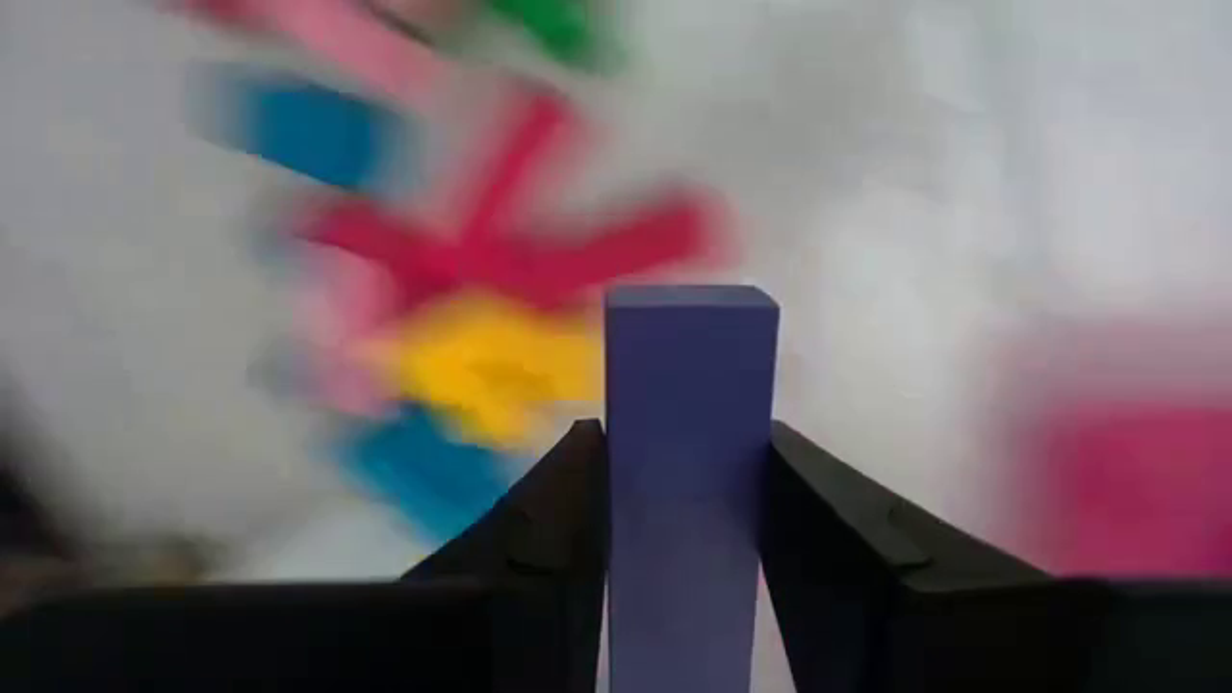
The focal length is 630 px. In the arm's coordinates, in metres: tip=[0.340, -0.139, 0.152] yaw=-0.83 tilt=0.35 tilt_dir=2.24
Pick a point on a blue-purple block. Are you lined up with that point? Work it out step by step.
Blue-purple block: pixel (690, 462)
Going straight down, the gripper lands at: (674, 454)
Offset right in the image ≈ 0.006 m
Offset up in the image ≈ 0.007 m
Image right, in the arm's axes = (cos(yaw), sin(yaw)) = (cos(-0.83), sin(-0.83)) = (0.675, -0.738)
Image up, in the arm's axes = (-sin(yaw), cos(yaw)) = (0.738, 0.675)
Move = offset right × image right + offset up × image up = 0.006 × (0.675, -0.738) + 0.007 × (0.738, 0.675) = (0.009, 0.000) m
Goal = tip + move = (0.340, -0.139) + (0.009, 0.000) = (0.349, -0.139) m
Distance to move = √(0.009² + 0.000²) = 0.009 m
Lined up (within 0.02 m)? 0.009 < 0.02, so yes
